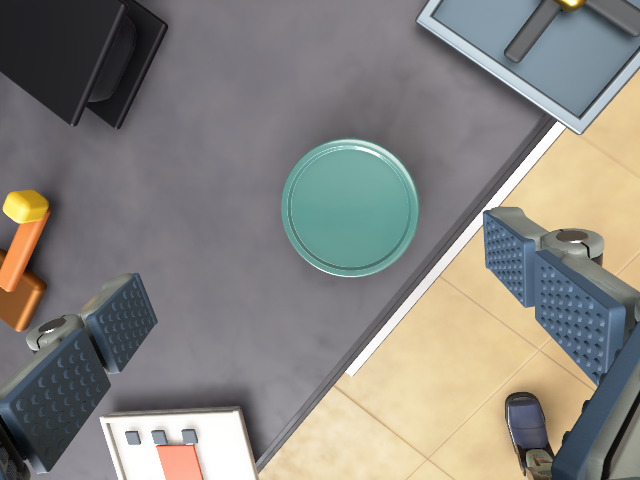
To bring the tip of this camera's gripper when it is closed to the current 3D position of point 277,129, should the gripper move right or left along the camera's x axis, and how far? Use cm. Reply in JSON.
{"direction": "left", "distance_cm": 2.8}

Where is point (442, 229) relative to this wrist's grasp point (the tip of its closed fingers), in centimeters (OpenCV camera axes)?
(9.0, -1.9, 12.5)

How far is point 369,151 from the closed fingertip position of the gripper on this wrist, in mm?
120

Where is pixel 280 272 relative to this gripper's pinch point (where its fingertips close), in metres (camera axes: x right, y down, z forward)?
(-0.028, 0.014, 0.161)

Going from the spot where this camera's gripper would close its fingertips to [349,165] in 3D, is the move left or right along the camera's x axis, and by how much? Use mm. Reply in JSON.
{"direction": "right", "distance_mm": 23}

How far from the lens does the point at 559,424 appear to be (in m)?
1.09

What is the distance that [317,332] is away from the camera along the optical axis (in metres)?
0.33

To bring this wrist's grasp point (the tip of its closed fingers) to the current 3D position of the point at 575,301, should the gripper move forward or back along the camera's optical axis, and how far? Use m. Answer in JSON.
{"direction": "back", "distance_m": 0.066}

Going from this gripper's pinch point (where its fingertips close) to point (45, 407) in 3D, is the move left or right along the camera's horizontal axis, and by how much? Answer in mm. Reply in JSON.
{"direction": "left", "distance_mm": 71}

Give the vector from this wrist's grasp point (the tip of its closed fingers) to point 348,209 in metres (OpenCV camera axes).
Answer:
(0.022, -0.032, 0.105)

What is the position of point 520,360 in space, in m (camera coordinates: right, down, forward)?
(0.517, 0.311, 1.077)

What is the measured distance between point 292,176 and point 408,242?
87 mm

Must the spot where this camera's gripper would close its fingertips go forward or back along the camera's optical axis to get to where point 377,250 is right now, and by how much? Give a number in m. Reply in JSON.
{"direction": "forward", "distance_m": 0.106}

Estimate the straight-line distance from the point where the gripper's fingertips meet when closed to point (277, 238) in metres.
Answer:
0.16

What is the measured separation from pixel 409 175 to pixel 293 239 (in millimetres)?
88

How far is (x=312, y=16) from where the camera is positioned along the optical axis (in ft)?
0.94

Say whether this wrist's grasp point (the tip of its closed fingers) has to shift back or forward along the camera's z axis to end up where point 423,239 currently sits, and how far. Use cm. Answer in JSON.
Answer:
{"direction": "forward", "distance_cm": 12.9}

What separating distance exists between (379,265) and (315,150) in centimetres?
8.6

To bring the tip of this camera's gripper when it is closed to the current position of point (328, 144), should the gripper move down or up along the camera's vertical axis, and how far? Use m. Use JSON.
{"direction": "up", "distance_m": 0.073}

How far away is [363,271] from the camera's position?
0.916 feet
